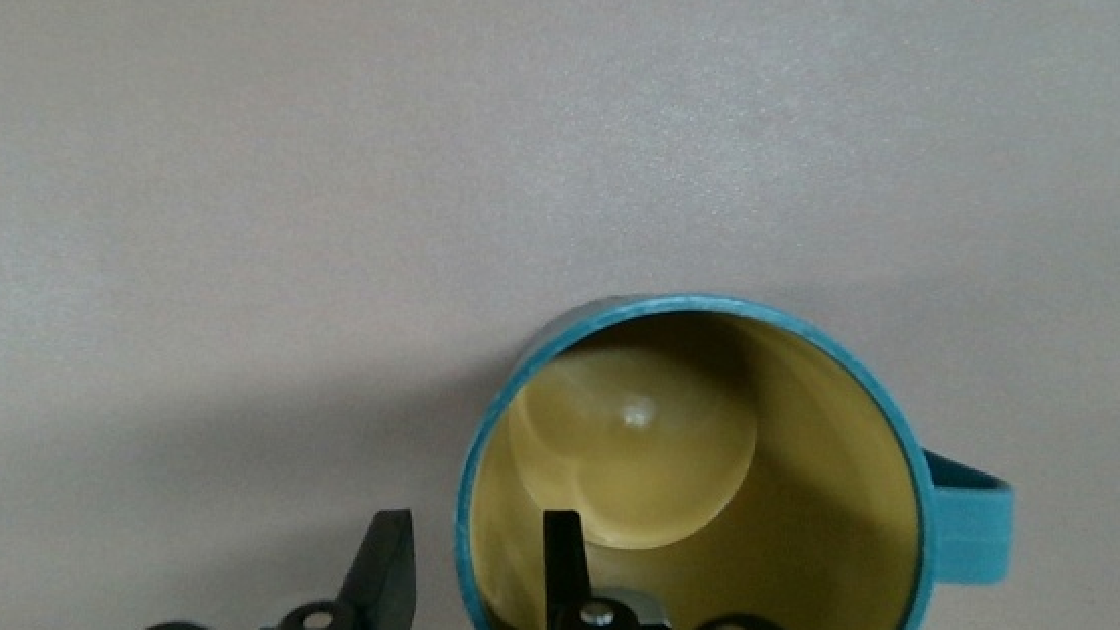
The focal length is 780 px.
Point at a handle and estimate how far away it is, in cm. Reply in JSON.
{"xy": [973, 499], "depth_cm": 13.7}
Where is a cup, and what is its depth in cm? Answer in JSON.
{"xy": [739, 469], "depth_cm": 21.4}
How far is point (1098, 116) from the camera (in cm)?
21.8
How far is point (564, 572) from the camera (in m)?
0.133
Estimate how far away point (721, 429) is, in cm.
21.4
